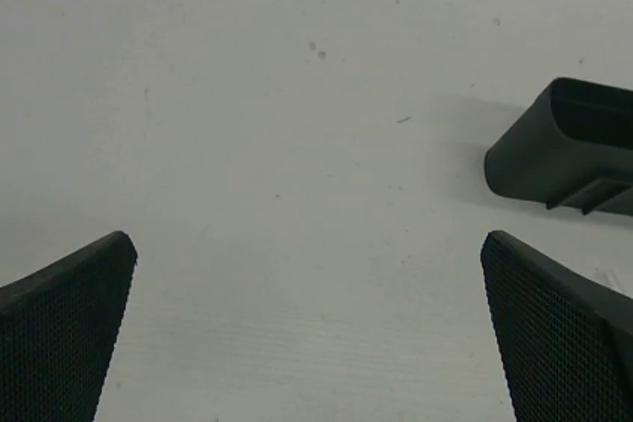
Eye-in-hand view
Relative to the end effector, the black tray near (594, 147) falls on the right.
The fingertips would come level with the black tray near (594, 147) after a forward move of 0.19 m.
